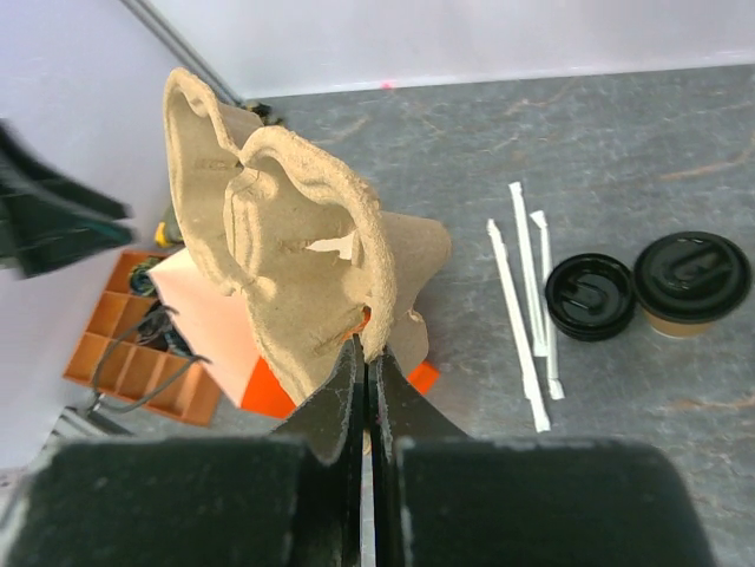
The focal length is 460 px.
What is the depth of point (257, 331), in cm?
19.6
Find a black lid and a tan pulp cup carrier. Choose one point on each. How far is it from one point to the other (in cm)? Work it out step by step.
Black lid: at (693, 277), depth ≈ 39.7 cm
Tan pulp cup carrier: at (261, 197), depth ≈ 18.1 cm
Difference in the image plane ≈ 32.2 cm
Depth difference = 39.7 - 18.1 = 21.6 cm
Straight-line distance = sqrt(difference in the image plane^2 + depth difference^2) = sqrt(32.2^2 + 21.6^2) = 38.8 cm
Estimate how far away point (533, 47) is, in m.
0.655
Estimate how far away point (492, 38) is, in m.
0.667
